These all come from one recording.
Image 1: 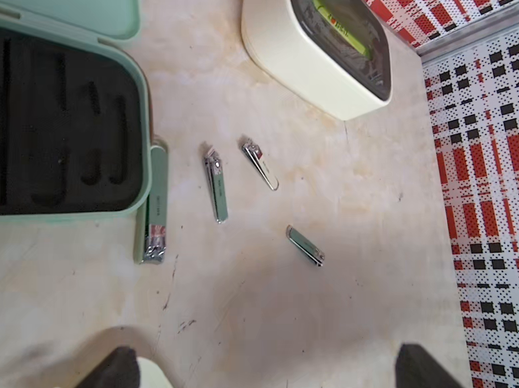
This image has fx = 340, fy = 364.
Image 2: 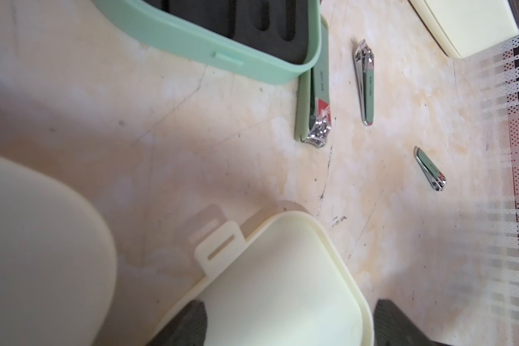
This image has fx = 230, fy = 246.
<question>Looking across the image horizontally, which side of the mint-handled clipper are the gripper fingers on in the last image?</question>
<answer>left</answer>
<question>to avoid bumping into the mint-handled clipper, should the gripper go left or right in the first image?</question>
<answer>right</answer>
